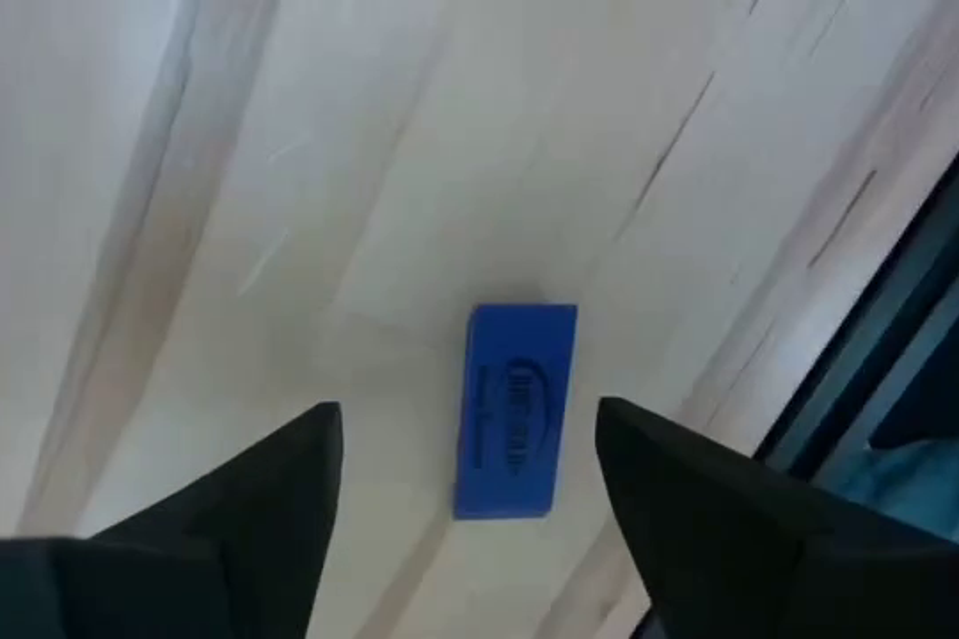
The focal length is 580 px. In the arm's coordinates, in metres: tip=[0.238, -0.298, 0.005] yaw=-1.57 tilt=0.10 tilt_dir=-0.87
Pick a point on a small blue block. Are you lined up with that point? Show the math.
Small blue block: pixel (515, 412)
Spot straight below the gripper: (462, 410)
Error right in the image ~ 0.011 m
Error up in the image ~ 0.000 m
Image right, in the arm's axes = (cos(yaw), sin(yaw)) = (cos(-1.57), sin(-1.57)) = (0.001, -1.000)
Image up, in the arm's axes = (-sin(yaw), cos(yaw)) = (1.000, 0.001)
Move = error right * image right + error up * image up = 0.011 * (0.001, -1.000) + 0.000 * (1.000, 0.001) = (0.000, -0.011) m
New position = tip + move = (0.238, -0.298) + (0.000, -0.011) = (0.238, -0.309) m
Length of the move = sqrt(0.000**2 + (-0.011)**2) = 0.011 m
Lined up (within 0.02 m)? 0.011 < 0.02, so yes
